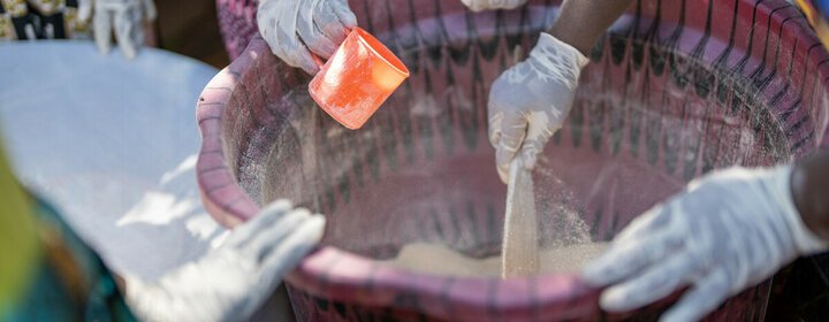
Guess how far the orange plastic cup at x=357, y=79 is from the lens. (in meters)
1.289
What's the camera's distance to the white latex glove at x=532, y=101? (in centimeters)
133.5
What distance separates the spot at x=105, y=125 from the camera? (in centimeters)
175.5
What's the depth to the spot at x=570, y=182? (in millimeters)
1545
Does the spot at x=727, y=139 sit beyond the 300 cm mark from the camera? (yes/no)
No
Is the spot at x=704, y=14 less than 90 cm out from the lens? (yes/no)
No
